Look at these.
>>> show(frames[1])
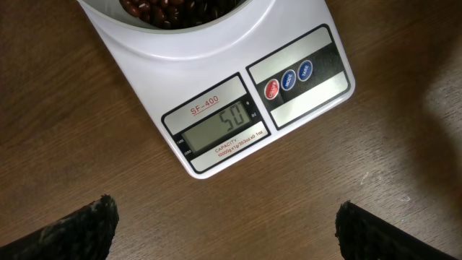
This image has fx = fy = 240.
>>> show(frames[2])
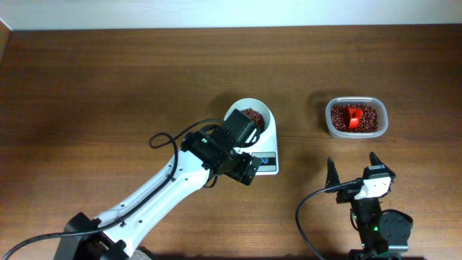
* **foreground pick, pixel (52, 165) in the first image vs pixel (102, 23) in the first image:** pixel (102, 23) in the first image
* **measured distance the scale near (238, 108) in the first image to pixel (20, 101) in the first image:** 17.9 cm
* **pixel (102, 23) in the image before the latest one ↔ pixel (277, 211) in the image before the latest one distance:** 20.1 cm
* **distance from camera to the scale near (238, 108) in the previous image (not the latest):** 18.0 cm
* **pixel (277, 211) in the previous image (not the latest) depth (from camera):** 21.5 cm
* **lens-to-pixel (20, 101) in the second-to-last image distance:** 19.0 cm
